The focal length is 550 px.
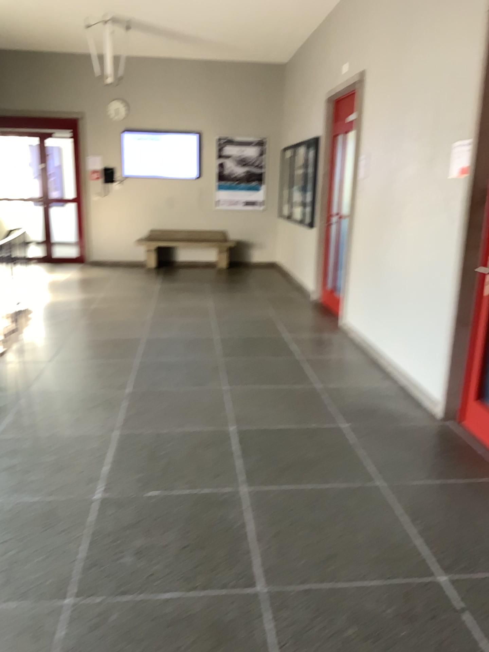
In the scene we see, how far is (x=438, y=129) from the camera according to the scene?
352cm

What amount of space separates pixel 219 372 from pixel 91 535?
7.04 feet

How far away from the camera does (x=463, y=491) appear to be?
2.69m

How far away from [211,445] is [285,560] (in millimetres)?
1029

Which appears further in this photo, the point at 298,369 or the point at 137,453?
the point at 298,369

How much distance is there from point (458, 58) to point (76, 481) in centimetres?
321

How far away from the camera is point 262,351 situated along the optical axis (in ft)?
15.9

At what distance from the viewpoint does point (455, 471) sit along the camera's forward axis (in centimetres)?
287

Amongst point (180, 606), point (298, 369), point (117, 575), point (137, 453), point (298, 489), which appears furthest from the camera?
point (298, 369)

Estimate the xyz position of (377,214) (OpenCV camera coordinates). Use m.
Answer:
(1.11, -0.93, 4.63)

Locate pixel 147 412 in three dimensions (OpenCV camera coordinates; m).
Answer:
(-0.63, 0.57, 3.53)

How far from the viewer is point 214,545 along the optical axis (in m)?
2.25

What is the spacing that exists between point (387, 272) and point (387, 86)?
1495 millimetres

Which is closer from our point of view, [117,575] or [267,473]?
[117,575]

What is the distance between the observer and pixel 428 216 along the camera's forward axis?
365 cm

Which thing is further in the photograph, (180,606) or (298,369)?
(298,369)

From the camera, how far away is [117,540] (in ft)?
7.42

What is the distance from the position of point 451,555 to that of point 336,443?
39.7 inches

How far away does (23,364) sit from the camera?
14.3 ft

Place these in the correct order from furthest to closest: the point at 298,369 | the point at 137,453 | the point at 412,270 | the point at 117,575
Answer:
the point at 298,369 → the point at 412,270 → the point at 137,453 → the point at 117,575

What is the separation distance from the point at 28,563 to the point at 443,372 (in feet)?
8.32

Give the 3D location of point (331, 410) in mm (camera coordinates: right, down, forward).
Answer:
(568, 571, 3625)

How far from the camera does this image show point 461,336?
318 centimetres
